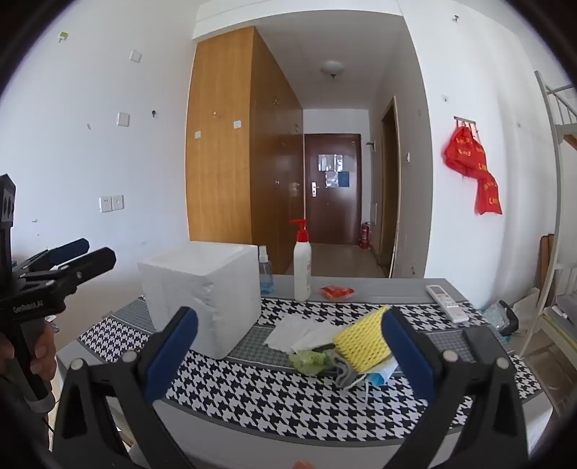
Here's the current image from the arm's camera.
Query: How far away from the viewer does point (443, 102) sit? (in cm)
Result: 98.5 cm.
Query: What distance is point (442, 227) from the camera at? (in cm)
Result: 121.0 cm.
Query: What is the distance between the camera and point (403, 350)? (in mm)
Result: 79 mm.
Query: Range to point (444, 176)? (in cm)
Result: 113.1 cm.
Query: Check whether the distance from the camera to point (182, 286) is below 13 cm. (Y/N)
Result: N.
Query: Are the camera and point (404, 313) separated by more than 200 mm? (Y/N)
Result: Y.
